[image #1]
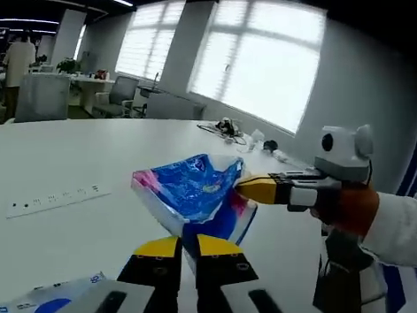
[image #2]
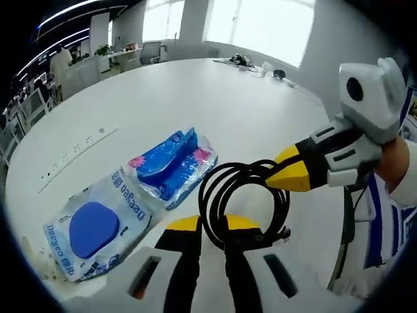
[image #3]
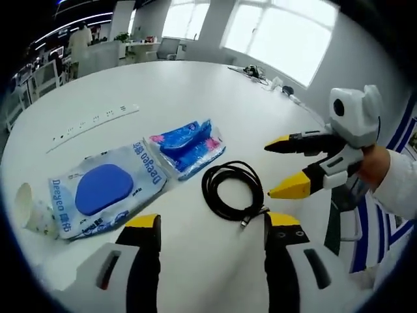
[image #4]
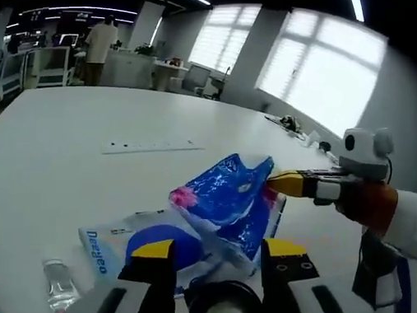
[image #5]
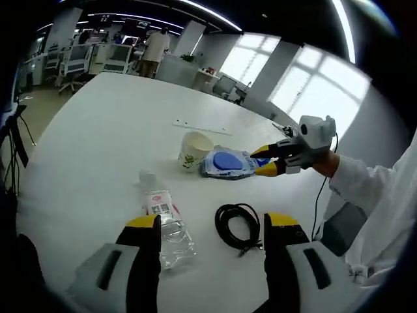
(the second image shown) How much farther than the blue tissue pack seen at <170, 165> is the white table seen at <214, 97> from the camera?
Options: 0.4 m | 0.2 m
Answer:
0.2 m
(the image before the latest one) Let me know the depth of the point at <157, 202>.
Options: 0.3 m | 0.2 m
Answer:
0.3 m
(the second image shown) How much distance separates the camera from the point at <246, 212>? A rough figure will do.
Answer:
0.2 m.
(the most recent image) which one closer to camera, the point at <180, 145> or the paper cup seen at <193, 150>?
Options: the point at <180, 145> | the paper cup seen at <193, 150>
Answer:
the paper cup seen at <193, 150>
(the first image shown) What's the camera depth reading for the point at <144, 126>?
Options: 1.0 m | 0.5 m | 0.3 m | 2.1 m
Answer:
1.0 m
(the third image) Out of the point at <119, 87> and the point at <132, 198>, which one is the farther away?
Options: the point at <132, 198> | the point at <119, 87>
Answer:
the point at <119, 87>
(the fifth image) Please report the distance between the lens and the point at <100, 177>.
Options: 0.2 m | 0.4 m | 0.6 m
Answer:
0.2 m
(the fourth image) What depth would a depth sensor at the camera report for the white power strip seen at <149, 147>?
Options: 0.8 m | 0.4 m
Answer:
0.4 m
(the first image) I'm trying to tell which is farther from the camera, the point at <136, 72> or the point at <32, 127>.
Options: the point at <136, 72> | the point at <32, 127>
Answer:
the point at <136, 72>
